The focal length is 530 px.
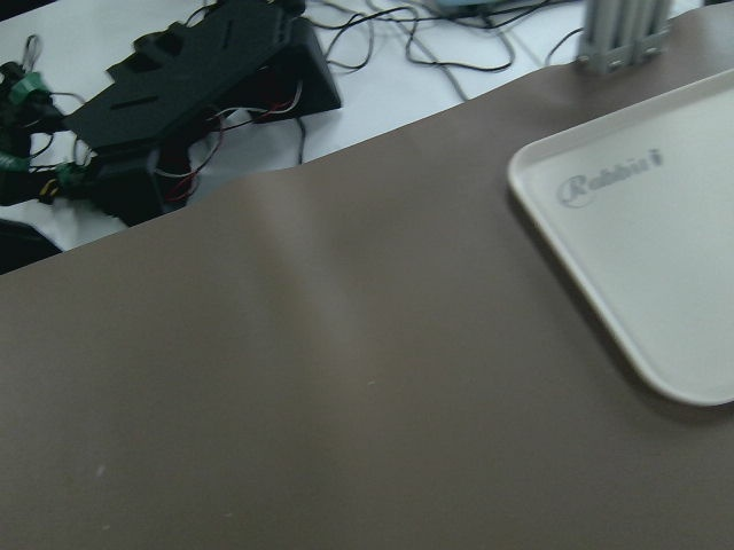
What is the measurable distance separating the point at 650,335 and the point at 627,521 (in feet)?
0.36

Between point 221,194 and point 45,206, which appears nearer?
point 221,194

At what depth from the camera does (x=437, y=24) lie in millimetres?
612

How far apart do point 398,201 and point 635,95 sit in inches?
7.61

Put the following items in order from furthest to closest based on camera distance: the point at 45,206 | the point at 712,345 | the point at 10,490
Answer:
1. the point at 45,206
2. the point at 10,490
3. the point at 712,345

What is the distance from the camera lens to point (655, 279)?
34.0 cm

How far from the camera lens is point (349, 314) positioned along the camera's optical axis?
373mm

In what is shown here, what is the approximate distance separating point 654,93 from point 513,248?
0.537 ft

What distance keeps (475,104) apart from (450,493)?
0.945 feet

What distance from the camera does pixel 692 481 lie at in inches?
11.54

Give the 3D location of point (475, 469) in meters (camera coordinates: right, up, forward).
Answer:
(0.064, -0.114, 0.318)

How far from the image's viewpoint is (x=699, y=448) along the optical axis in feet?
0.98

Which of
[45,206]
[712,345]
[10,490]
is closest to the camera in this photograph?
[712,345]

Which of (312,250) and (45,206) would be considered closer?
(312,250)

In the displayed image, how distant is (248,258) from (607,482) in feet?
0.93

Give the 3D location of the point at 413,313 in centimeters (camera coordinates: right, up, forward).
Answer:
(3.1, -2.4, 36.4)

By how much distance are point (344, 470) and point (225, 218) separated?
21.8 cm

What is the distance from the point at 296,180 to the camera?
0.43 metres

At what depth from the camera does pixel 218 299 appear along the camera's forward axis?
40.0 cm

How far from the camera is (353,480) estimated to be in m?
0.33

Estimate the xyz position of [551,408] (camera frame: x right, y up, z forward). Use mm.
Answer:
(111, -79, 323)

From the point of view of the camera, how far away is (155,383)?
0.38m

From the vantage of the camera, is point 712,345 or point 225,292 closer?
point 712,345
